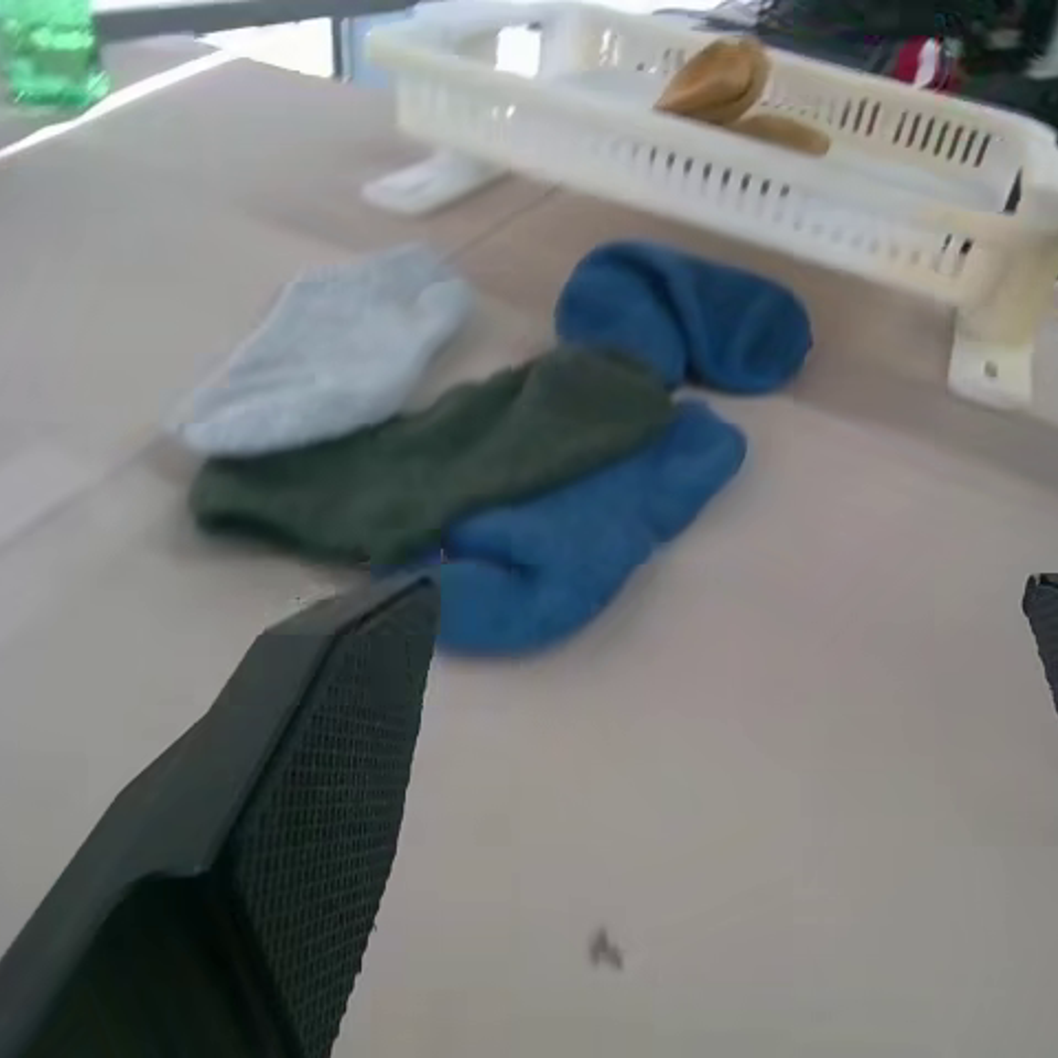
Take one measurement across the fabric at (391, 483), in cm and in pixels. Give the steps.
Physical size ≈ 16.5 cm
Edge pixels: (241, 532), (667, 396)
Apparent size = √((667 - 241)² + (532 - 396)²) = 447 px
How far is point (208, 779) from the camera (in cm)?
6.2
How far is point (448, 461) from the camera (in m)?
0.303
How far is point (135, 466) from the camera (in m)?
0.291
